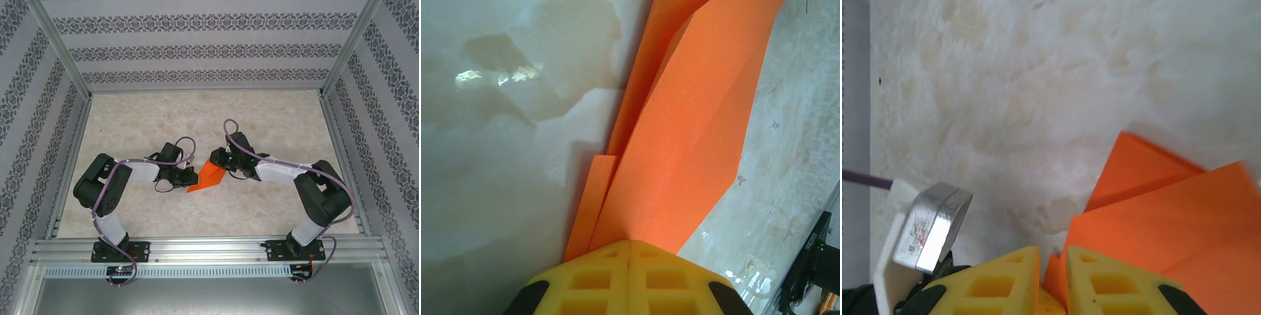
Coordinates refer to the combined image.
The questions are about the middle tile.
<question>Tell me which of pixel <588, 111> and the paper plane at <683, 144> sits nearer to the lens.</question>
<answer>Pixel <588, 111></answer>
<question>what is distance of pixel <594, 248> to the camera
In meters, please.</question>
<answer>0.081 meters</answer>
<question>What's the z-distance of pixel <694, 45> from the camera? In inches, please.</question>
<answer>3.5 inches</answer>
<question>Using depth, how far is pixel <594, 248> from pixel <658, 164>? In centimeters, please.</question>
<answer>3.6 centimeters</answer>
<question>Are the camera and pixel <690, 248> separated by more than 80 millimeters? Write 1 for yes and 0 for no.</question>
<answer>1</answer>
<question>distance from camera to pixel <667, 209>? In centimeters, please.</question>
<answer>10.5 centimeters</answer>
